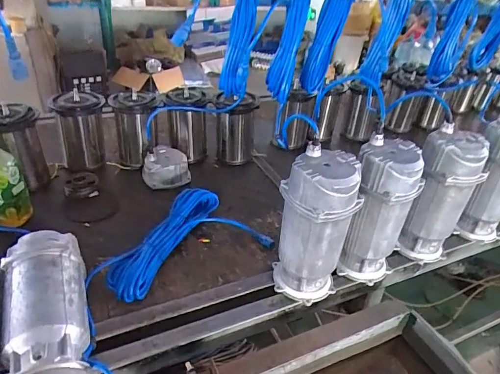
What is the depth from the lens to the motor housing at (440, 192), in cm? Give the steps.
Opposite edges: (462, 130), (428, 261)
True size across the line of sight ≈ 30.9 cm
Apparent size = √((462 - 428)² + (261 - 130)²) = 135 px
Focal length ≈ 380 px
Distance from the camera = focal length × true size / apparent size = 380 × 30.9 / 135 = 87.0 cm
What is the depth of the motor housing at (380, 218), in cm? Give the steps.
Opposite edges: (396, 138), (369, 284)
True size across the line of sight ≈ 31.3 cm
Apparent size = √((396 - 369)² + (284 - 138)²) = 148 px
Distance from the camera = focal length × true size / apparent size = 380 × 31.3 / 148 = 80.4 cm
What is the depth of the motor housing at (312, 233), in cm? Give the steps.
Opposite edges: (334, 150), (288, 297)
True size across the line of sight ≈ 30.2 cm
Apparent size = √((334 - 288)² + (297 - 150)²) = 154 px
Distance from the camera = focal length × true size / apparent size = 380 × 30.2 / 154 = 74.5 cm
